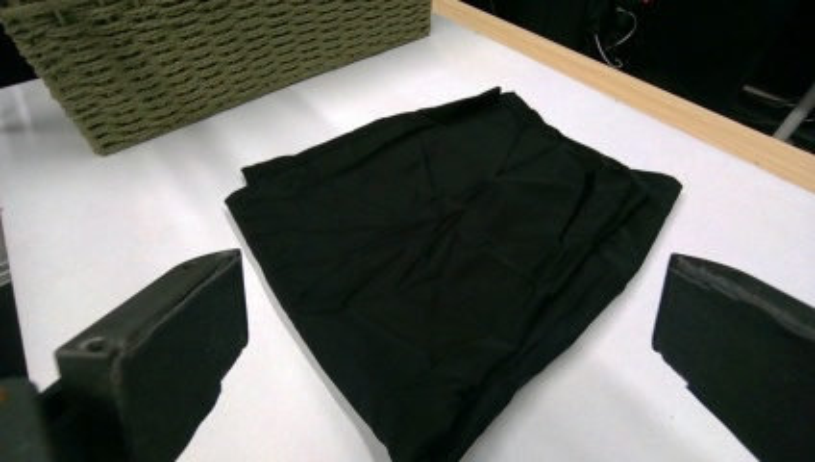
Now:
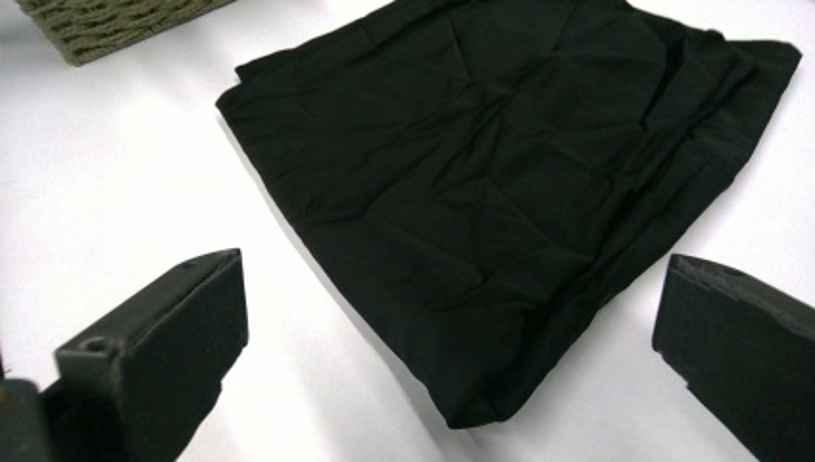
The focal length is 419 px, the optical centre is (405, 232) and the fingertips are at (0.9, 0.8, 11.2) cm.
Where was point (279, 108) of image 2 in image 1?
[279, 210]
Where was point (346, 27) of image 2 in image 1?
[337, 140]
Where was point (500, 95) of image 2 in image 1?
[455, 210]
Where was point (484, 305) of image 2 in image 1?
[431, 386]
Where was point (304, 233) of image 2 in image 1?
[297, 321]
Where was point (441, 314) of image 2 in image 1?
[399, 393]
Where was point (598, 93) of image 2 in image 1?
[529, 212]
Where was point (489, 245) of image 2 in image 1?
[439, 336]
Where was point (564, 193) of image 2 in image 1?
[498, 294]
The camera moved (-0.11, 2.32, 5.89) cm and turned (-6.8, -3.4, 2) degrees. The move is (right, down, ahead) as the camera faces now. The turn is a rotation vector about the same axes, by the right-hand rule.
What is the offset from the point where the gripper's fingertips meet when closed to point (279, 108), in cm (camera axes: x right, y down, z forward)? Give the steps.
Match in image 1: (279, 210)
Lens distortion: small
With the camera's turn undone = (279, 210) rotated by (6.8, 3.4, -2) degrees = (303, 164)
Disparity in y = 164 - 108 = 56 px
Pixels from centre = 164 - 232 = -68 px
Depth = (focal length × move down - pixels from centre × move ahead) / disparity = (419 × 2.32 - (-68) × 5.89) / 56 = (972.08 - (-400.52)) / 56 = 1372.6 / 56 = 24.5 cm
Right of the camera = (x - centre x) × depth / focal length = (279 - 405) × 24.5 / 419 = -7.4 cm
Down from the camera = (y - centre y) × depth / focal length = (108 - 232) × 24.5 / 419 = -7.3 cm
Offset = (right, down, depth) - fingertips = (-7.4, -7.3, 24.5) - (0.9, 0.8, 11.2) = (-8.3, -8.1, 13.3) cm
Is that point where the fingertips would close? no
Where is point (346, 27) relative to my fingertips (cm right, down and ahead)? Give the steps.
Match in image 1: (337, 140)
Lens distortion: small
With the camera's turn undone = (337, 140) rotated by (6.8, 3.4, -2) degrees = (356, 89)
Disparity in y = 89 - 27 = 62 px
Pixels from centre = 89 - 232 = -143 px
Depth = (focal length × move down - pixels from centre × move ahead) / disparity = (419 × 2.32 - (-143) × 5.89) / 62 = (972.08 - (-842.27)) / 62 = 1814.35 / 62 = 29.3 cm
Right of the camera = (x - centre x) × depth / focal length = (346 - 405) × 29.3 / 419 = -4.1 cm
Down from the camera = (y - centre y) × depth / focal length = (27 - 232) × 29.3 / 419 = -14.3 cm
Offset = (right, down, depth) - fingertips = (-4.1, -14.3, 29.3) - (0.9, 0.8, 11.2) = (-5.0, -15.1, 18.1) cm
Is that point where the fingertips would close? no
